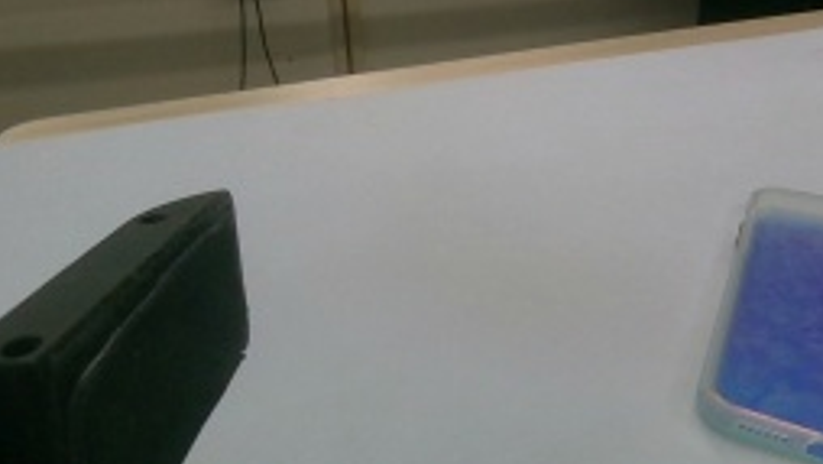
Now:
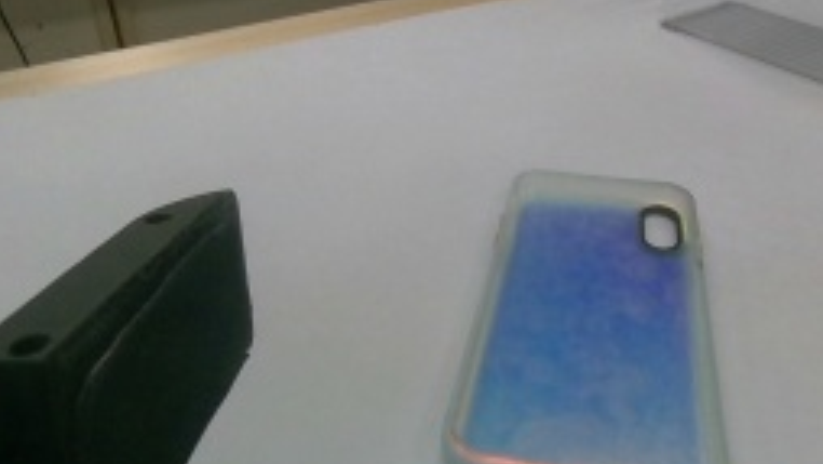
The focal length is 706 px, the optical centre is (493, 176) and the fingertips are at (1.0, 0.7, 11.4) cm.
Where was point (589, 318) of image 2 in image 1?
out of view
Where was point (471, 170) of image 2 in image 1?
[696, 188]
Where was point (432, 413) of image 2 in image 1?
[684, 376]
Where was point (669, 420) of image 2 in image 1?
out of view
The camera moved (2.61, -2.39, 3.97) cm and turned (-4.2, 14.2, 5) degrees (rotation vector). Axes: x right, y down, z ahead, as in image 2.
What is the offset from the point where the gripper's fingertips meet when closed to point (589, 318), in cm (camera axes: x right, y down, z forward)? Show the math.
Same point in image 1: out of view, so can't triangulate
Depth by eye ≈ 23.6 cm
Right of the camera = (x - centre x) · depth / focal length = (589 - 493) · 23.6 / 706 = 3.2 cm
Down from the camera = (y - centre y) · depth / focal length = (318 - 176) · 23.6 / 706 = 4.7 cm
From the fingertips = (right, down, depth) - fingertips = (3.2, 4.7, 23.6) - (1.0, 0.7, 11.4) = (2.2, 4.0, 12.2) cm
Between the fingers? no
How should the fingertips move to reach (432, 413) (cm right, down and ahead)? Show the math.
Same point in image 1: (684, 376)
Lens distortion: small
Corrected for the turn = (684, 376) rotated by (4.2, -14.2, -5) degrees = (517, 306)
Disparity in y = 306 - 413 = -107 px
Pixels from centre = 306 - 176 = 130 px
Depth = (focal length · move down - pixels from centre · move ahead) / disparity = (706 · (-2.39) - 130 · 3.97) / (-107) = (-1687.34 - 516.1) / (-107) = -2203.44 / (-107) = 20.6 cm
Right of the camera = (x - centre x) · depth / focal length = (432 - 493) · 20.6 / 706 = -1.8 cm
Down from the camera = (y - centre y) · depth / focal length = (413 - 176) · 20.6 / 706 = 6.9 cm
From the fingertips = (right, down, depth) - fingertips = (-1.8, 6.9, 20.6) - (1.0, 0.7, 11.4) = (-2.8, 6.2, 9.2) cm
Between the fingers? no
